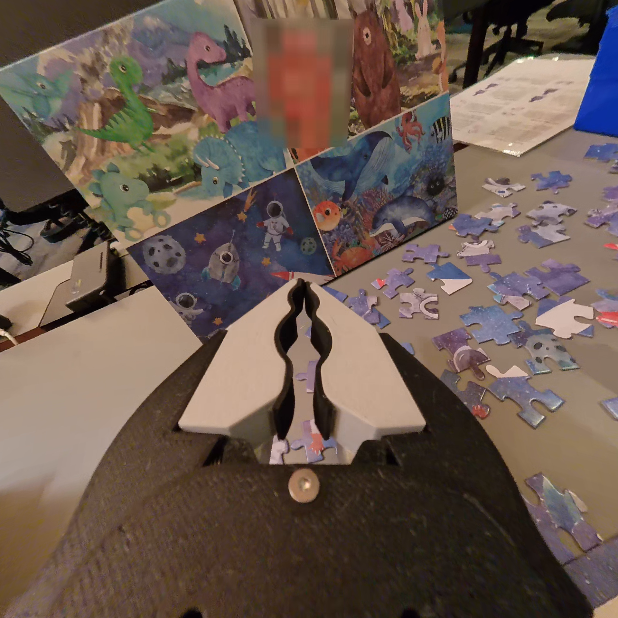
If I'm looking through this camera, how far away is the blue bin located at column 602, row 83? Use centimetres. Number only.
27.8
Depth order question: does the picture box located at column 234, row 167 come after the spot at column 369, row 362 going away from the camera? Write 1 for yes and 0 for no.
1
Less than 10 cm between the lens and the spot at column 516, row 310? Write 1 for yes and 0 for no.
0
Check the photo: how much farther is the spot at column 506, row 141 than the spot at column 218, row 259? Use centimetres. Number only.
11.0
